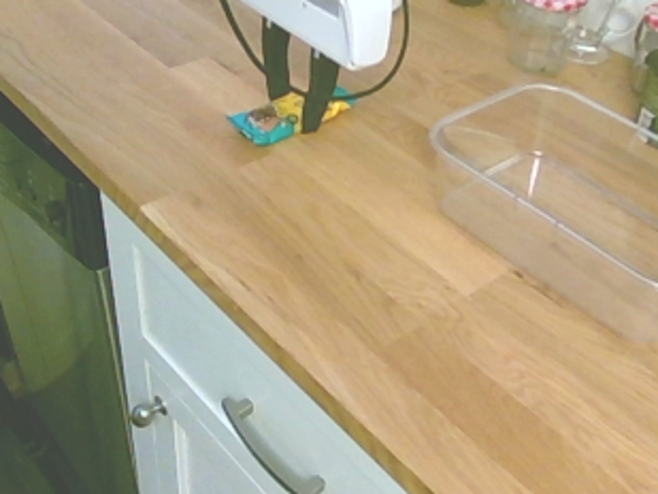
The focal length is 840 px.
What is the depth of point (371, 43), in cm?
71.2
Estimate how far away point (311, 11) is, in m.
0.738
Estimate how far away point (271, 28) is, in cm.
80.7
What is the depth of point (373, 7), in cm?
69.9
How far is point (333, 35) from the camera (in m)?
0.725
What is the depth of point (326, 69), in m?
0.764
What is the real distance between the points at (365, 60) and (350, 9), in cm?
4.8
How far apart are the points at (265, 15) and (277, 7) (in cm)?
3.7
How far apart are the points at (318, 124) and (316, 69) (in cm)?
6.2
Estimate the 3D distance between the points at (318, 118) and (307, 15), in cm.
10.3
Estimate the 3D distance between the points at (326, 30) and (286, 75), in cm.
12.4
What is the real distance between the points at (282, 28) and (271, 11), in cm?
2.6
